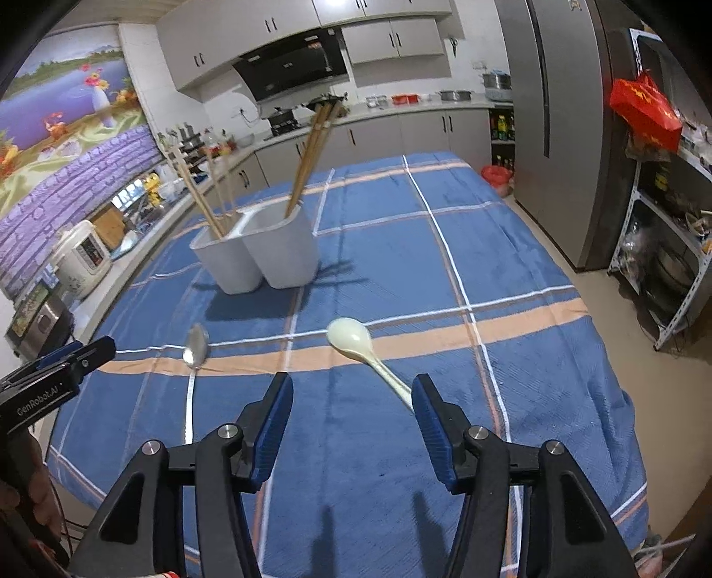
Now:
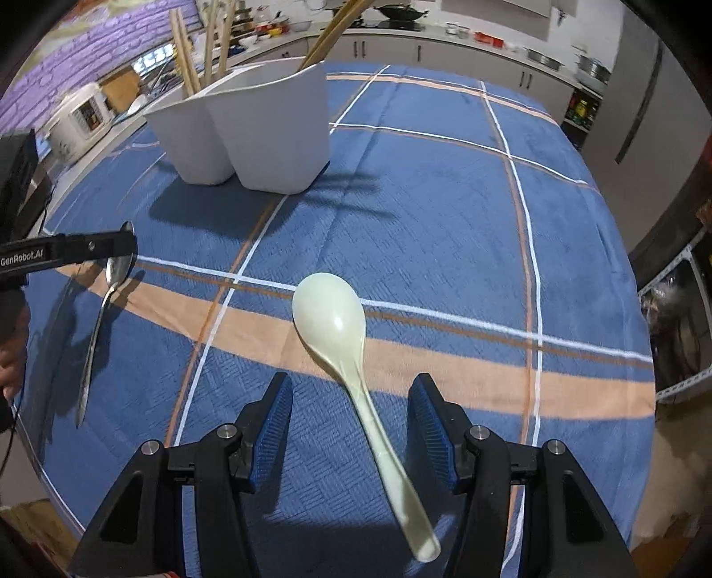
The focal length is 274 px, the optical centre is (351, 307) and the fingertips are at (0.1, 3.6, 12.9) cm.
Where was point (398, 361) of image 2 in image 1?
[391, 344]
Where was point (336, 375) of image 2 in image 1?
[361, 358]
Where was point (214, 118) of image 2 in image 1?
[249, 250]
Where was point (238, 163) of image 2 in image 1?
[268, 275]
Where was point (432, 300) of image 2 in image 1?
[400, 311]
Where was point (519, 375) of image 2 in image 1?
[461, 328]
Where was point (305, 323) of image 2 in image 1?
[337, 342]
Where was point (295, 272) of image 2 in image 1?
[323, 323]
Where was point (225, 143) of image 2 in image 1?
[258, 264]
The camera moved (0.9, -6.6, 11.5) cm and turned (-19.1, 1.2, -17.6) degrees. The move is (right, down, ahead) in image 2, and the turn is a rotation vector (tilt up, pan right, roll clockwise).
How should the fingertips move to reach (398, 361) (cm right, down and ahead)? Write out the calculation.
Match in image 1: (391, 344)
Lens distortion: small
With the camera's turn undone = (391, 344) rotated by (19.1, -1.2, 17.6) degrees = (386, 263)
Disparity in y = 263 − 361 = -98 px
Pixels from centre = 263 − 307 = -44 px
Depth = (focal length × move down − pixels from centre × move ahead) / disparity = (274 × (-6.6) − (-44) × 11.5) / (-98) = (-1808.4 − (-506)) / (-98) = -1302.4 / (-98) = 13.3 cm
Right of the camera = (x − centre x) × depth / focal length = (398 − 351) × 13.3 / 274 = 2.3 cm
Down from the camera = (y − centre y) × depth / focal length = (361 − 307) × 13.3 / 274 = 2.6 cm
From the fingertips = (right, down, depth) − fingertips = (2.3, 2.6, 13.3) − (0.1, 3.6, 12.9) = (2.2, -1.0, 0.4) cm
Between the fingers? maybe
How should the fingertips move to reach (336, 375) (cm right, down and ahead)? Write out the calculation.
Match in image 1: (361, 358)
Lens distortion: small
With the camera's turn undone = (361, 358) rotated by (19.1, -1.2, 17.6) degrees = (353, 267)
Disparity in y = 267 − 375 = -108 px
Pixels from centre = 267 − 307 = -40 px
Depth = (focal length × move down − pixels from centre × move ahead) / disparity = (274 × (-6.6) − (-40) × 11.5) / (-108) = (-1808.4 − (-460)) / (-108) = -1348.4 / (-108) = 12.5 cm
Right of the camera = (x − centre x) × depth / focal length = (336 − 351) × 12.5 / 274 = -0.7 cm
Down from the camera = (y − centre y) × depth / focal length = (375 − 307) × 12.5 / 274 = 3.1 cm
From the fingertips = (right, down, depth) − fingertips = (-0.7, 3.1, 12.5) − (0.1, 3.6, 12.9) = (-0.8, -0.5, -0.4) cm
Between the fingers? yes
